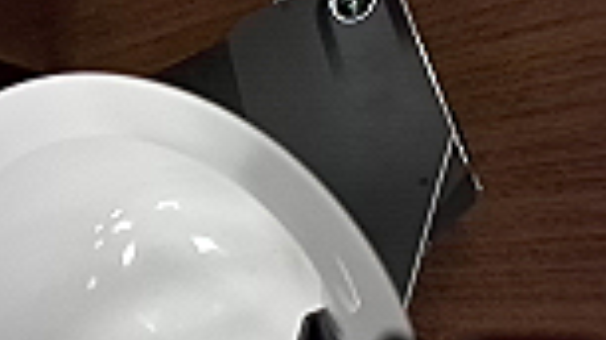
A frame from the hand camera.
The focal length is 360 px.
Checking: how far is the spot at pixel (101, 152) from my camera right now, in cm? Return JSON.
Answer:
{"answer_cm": 13.9}
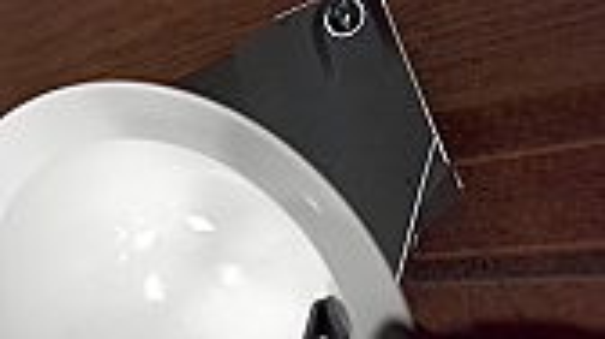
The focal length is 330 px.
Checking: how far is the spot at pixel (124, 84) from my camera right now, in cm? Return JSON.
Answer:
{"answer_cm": 11.9}
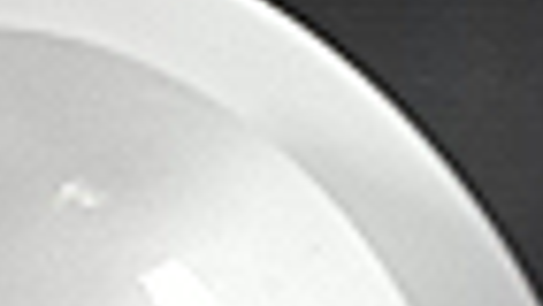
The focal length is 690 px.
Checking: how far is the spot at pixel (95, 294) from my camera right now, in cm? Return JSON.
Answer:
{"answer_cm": 17.2}
